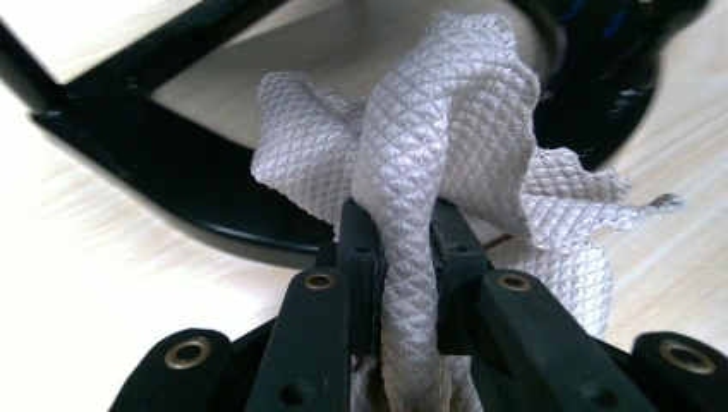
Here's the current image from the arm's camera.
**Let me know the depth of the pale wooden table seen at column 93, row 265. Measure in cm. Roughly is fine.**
about 14 centimetres

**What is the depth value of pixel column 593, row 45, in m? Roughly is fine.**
about 0.19 metres

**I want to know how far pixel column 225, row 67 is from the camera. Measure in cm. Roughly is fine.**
about 20 centimetres

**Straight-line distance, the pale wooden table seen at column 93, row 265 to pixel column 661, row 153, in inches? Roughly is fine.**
about 9 inches

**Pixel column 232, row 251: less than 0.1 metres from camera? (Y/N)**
N

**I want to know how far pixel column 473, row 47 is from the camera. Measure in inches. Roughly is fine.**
about 3 inches

